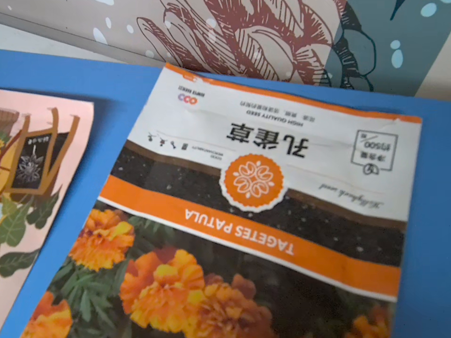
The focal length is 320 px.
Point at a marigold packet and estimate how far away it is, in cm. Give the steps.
Pixel: (232, 265)
Edges: (54, 276), (391, 323)
Size in pixels = √((391 - 54)² + (323 - 276)²) = 340 px
Physical size ≈ 11.5 cm
Depth = focal length · physical size / size in pixels = 320 · 11.5 / 340 = 10.8 cm
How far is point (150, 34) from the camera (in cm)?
38.2
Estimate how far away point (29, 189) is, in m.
0.131
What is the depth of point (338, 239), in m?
0.113
